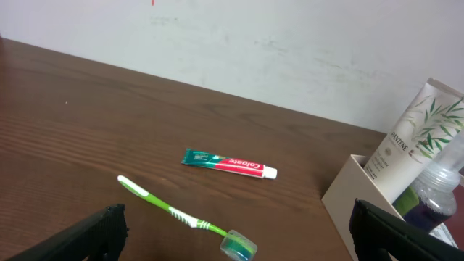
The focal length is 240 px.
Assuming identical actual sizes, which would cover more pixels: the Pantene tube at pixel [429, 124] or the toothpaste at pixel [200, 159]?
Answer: The Pantene tube
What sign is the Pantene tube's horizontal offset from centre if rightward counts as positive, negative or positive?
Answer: Positive
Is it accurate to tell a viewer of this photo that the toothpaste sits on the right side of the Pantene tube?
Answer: No
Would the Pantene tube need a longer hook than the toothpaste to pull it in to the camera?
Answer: No
